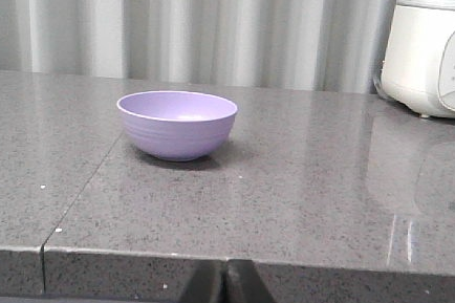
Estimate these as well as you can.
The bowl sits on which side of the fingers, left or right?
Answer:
Left, judging by the image.
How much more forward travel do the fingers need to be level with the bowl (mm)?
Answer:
Something like 405 mm.
